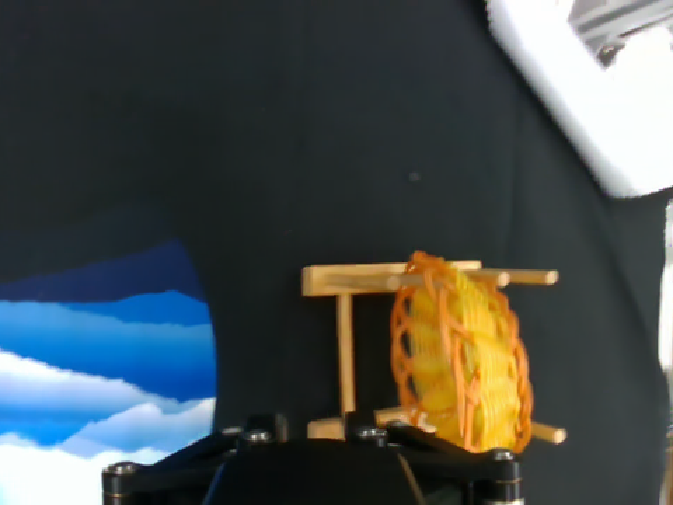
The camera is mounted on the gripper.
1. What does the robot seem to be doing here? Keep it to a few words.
Reaching for a small woven object
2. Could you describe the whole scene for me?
A black gripper reaches in from the bottom over a dark, cloth-like surface. Near it is a small light-wood frame with a yellow and orange woven piece on it. A blue and white patterned area is at the lower left, and part of a white object shows at the upper right.
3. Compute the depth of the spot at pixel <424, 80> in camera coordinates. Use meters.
0.530 m
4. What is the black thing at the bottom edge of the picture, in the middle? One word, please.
Gripper
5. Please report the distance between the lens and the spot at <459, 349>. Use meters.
0.314 m
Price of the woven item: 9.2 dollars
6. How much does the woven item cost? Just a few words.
9.2 dollars
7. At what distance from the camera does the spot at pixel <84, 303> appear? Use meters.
0.401 m
